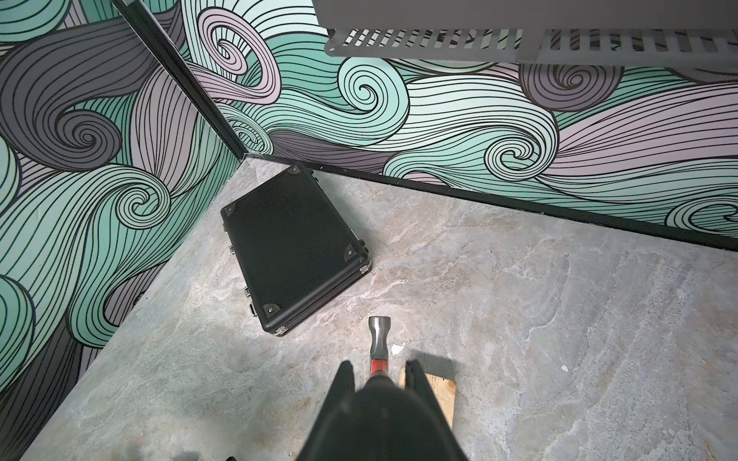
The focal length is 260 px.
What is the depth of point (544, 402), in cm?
36.8
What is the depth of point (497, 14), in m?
0.198
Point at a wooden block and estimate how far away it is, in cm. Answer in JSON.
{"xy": [444, 386], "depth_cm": 35.9}
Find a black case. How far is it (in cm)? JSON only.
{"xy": [301, 255], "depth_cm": 48.0}
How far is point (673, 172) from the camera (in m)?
0.409
